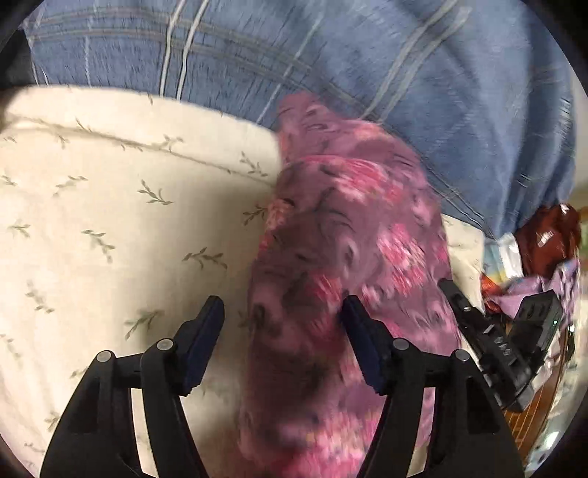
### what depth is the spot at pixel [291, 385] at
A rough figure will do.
Around 9 cm.

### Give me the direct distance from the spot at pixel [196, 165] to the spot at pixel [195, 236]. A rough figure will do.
Approximately 6 cm.

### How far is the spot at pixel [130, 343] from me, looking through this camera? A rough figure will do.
Close to 10 cm.

